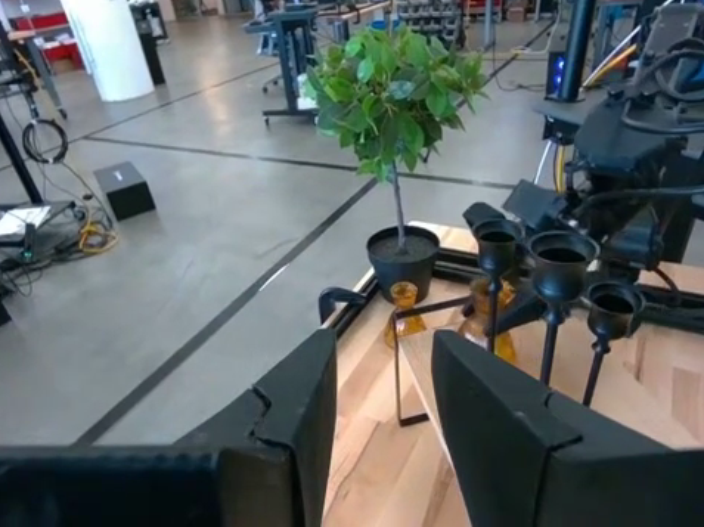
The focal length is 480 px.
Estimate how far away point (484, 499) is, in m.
0.08
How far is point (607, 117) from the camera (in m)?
0.39
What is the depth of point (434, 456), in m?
0.56
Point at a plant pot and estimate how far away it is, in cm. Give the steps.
Location: (399, 267)
Endpoints: (372, 264), (433, 264)
Span in pixels = 433 - 372 = 61 px
Real span: about 9.7 cm
Depth = focal length * real span / span in pixels = 480 * 9.7 / 61 = 76.3 cm
